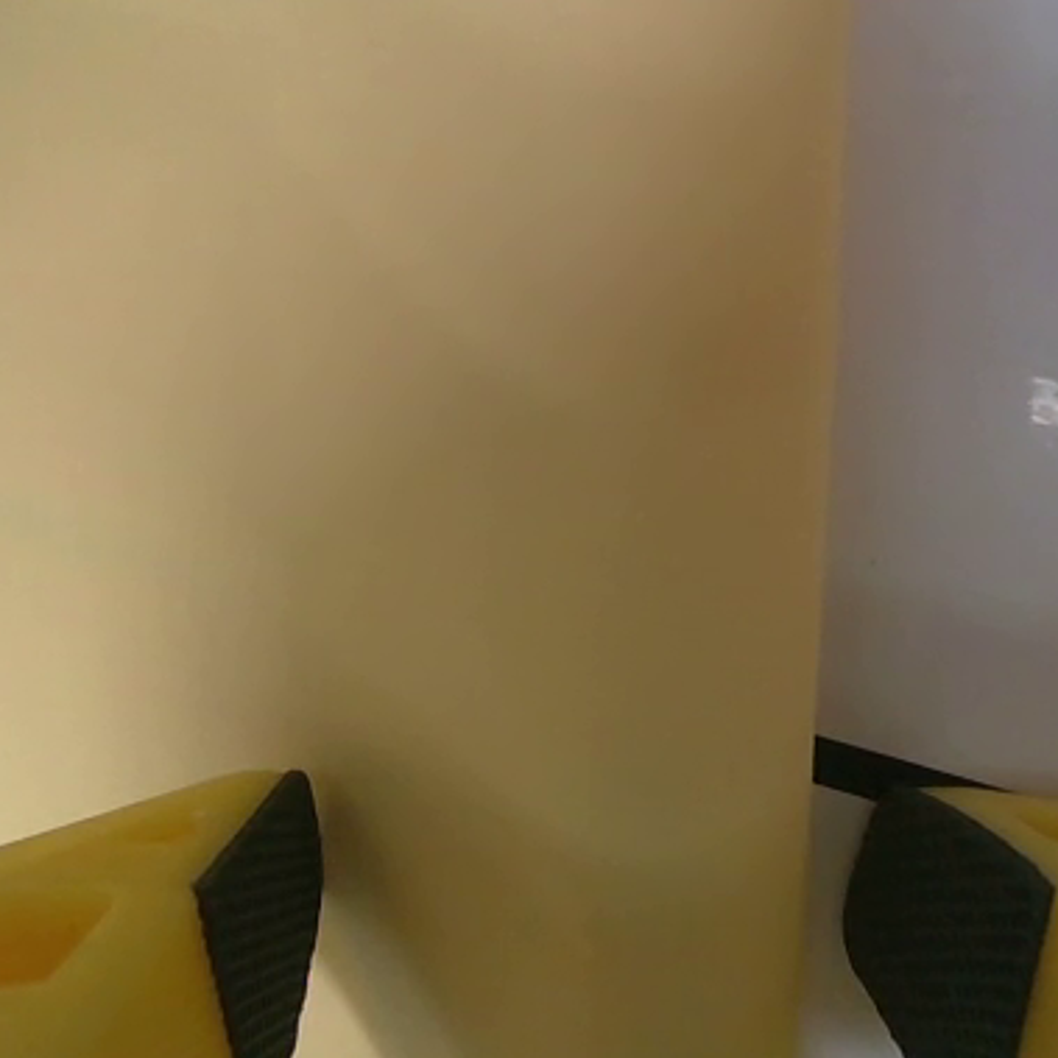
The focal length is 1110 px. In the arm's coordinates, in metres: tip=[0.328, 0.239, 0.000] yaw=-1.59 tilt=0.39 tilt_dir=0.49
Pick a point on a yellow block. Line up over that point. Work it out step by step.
Yellow block: at (353, 99)
Going straight down, the gripper lands at: (615, 823)
Error right in the picture ≈ -0.016 m
Error up in the picture ≈ 0.059 m
Picture right, in the arm's axes = (cos(yaw), sin(yaw)) = (cos(-1.59), sin(-1.59)) = (-0.019, -1.000)
Picture up, in the arm's axes = (-sin(yaw), cos(yaw)) = (1.000, -0.019)
Move = error right × picture right + error up × picture up = -0.016 × (-0.019, -1.000) + 0.059 × (1.000, -0.019) = (0.059, 0.015) m
Target = tip + move = (0.328, 0.239) + (0.059, 0.015) = (0.387, 0.254) m
Distance to move = √(0.059² + 0.015²) = 0.061 m
Lined up before the move (within 0.02 m)? 0.061 ≥ 0.02, so no
